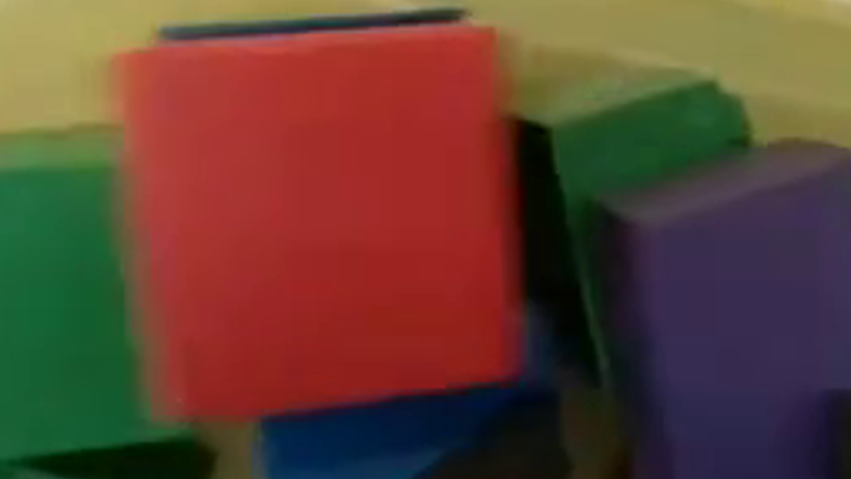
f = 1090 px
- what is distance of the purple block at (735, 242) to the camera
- Somewhere near 10.5 cm.
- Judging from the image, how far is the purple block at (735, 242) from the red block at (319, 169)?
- About 4.0 cm.
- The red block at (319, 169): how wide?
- 3.2 cm, roughly.
